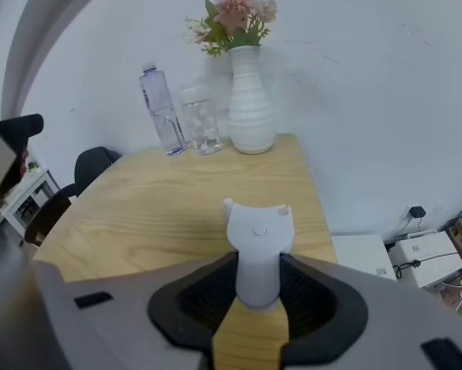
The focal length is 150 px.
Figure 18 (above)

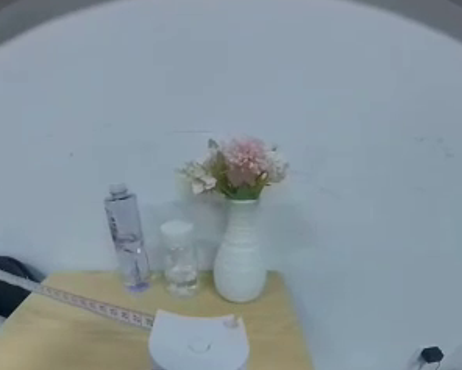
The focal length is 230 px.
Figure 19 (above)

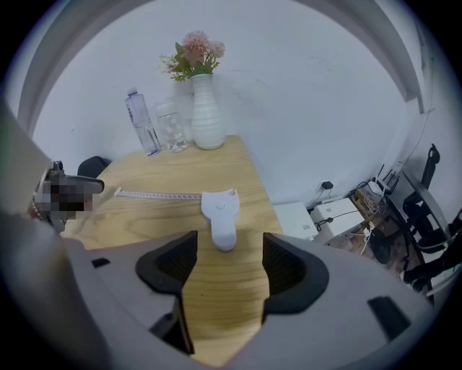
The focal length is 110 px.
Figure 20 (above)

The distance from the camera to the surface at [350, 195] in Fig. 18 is 432 millimetres.
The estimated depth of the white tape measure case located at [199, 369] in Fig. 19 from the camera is 86 millimetres.
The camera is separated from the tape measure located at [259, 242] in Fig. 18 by 106 millimetres.
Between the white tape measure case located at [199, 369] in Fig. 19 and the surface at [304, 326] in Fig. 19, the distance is 599 millimetres.
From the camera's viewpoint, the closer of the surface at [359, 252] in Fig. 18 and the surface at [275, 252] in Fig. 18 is the surface at [275, 252] in Fig. 18.
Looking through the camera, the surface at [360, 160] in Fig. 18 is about 349 millimetres away.
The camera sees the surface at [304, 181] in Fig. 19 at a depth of 489 millimetres.
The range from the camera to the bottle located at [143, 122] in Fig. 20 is 264 millimetres.
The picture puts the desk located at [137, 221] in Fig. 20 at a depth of 152 millimetres.
